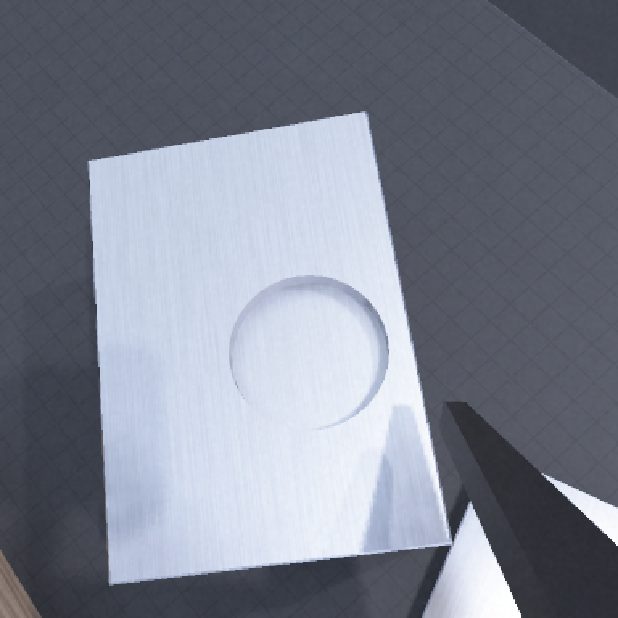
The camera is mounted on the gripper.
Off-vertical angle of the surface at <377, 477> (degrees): 90 degrees
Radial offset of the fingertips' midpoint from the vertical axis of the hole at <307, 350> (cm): 3 cm
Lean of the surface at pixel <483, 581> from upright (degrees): 90 degrees
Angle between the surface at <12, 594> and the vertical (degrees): 0 degrees
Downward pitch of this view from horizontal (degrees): 72 degrees
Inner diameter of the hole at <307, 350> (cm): 4 cm
